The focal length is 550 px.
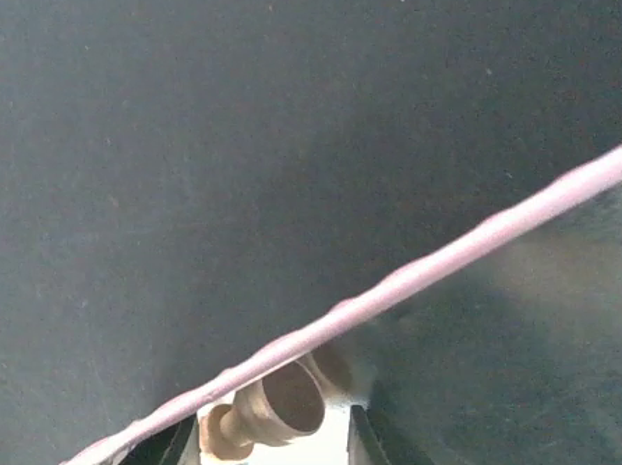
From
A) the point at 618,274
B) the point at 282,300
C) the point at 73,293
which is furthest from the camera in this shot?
the point at 73,293

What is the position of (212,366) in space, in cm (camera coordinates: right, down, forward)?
(-2.1, 2.9, 11.5)

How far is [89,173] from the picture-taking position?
0.126m

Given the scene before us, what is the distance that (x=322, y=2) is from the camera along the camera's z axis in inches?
3.98

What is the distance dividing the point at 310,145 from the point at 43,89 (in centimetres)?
7.3

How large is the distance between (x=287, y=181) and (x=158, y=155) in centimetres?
3.2

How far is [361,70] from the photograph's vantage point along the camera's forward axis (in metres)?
0.099

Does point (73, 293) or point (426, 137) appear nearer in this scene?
point (426, 137)

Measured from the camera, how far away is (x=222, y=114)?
111 mm

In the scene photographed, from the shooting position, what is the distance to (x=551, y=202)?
3.37 inches

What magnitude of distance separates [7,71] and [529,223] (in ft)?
0.419

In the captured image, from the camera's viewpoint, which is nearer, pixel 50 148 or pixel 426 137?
pixel 426 137

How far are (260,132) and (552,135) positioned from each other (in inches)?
2.02

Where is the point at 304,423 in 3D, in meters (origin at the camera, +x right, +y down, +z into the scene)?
(-0.001, 0.033, 0.095)

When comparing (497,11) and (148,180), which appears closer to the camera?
(497,11)

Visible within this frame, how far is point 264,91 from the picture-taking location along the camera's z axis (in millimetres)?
107

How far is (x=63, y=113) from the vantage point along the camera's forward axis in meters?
0.128

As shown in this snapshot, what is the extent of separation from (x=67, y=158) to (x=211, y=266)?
0.048 meters

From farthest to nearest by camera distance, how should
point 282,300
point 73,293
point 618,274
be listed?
point 73,293 → point 282,300 → point 618,274

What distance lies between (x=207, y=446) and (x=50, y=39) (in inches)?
4.00

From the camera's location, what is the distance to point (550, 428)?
0.284 ft

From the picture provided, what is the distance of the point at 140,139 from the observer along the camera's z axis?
0.119 meters

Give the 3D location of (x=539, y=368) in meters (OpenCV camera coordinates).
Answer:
(0.035, 0.021, 0.087)
